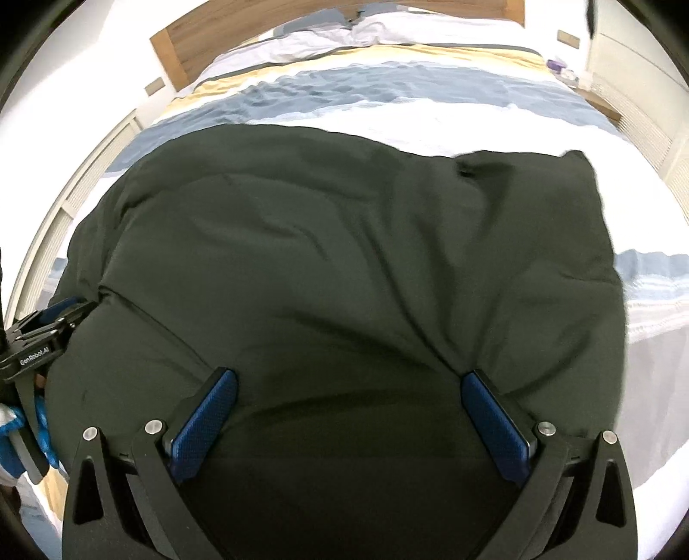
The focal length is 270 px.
[request] Camera distance of the surface at x=327, y=188?
[reply] 130mm
[request] How much more distant than the surface at x=516, y=107 is the surface at x=162, y=135?
[reply] 248mm
[request] Tell me which of the surface at x=231, y=400 and the surface at x=256, y=237 sits nearer to the lens.
[reply] the surface at x=231, y=400
[request] Tell me how far into the scene the surface at x=334, y=275 sits, measured from the camera.
[reply] 117mm
[request] How far would I have to move to get from the surface at x=327, y=188 to the surface at x=256, y=237 in a straight line?
[reply] 44mm
[request] Could you work out the distance between the surface at x=162, y=135 and the surface at x=379, y=298?
[reply] 945mm
[request] What's the depth of the surface at x=379, y=298 in this frame?
[reply] 115mm
